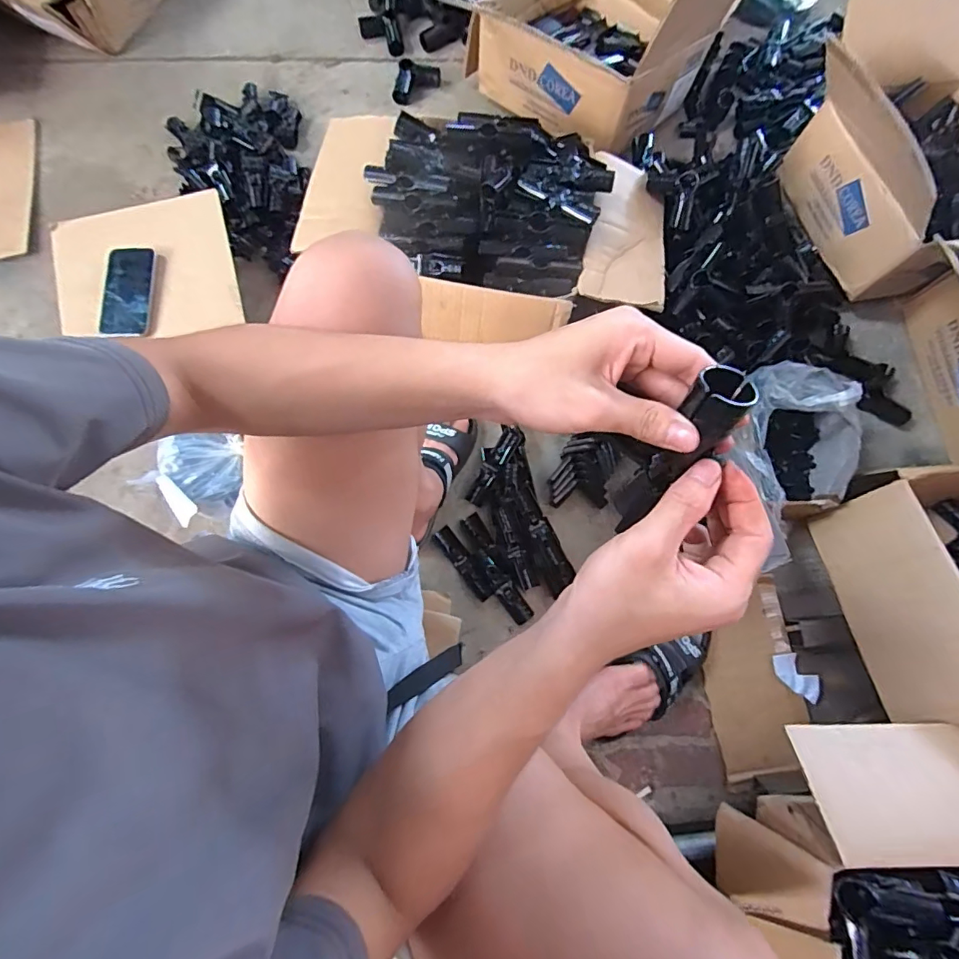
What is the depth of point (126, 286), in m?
0.75
